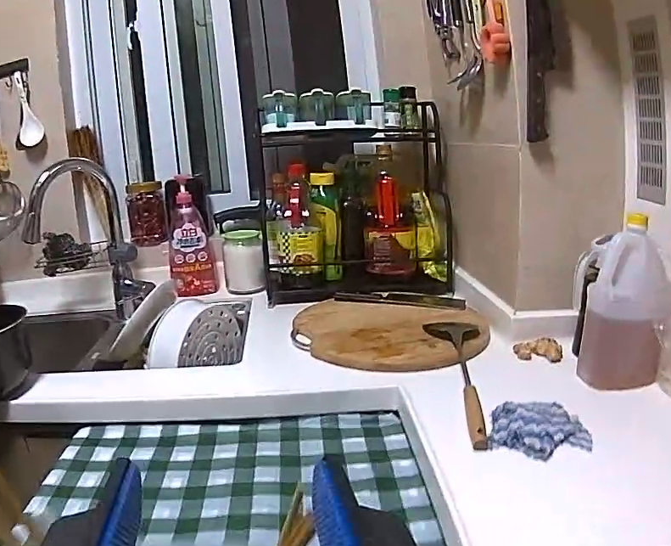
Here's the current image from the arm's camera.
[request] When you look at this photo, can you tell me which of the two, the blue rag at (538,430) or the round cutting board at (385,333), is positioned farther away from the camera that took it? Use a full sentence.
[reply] Of the pair the blue rag at (538,430) and the round cutting board at (385,333), the one farther out is the round cutting board.
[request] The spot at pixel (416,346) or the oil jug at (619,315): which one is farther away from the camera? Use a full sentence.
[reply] For the spot at pixel (416,346) versus the oil jug at (619,315), the deeper object is the spot at pixel (416,346).
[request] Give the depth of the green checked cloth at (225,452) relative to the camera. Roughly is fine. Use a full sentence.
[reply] The distance from the camera to the green checked cloth at (225,452) is 25 in.
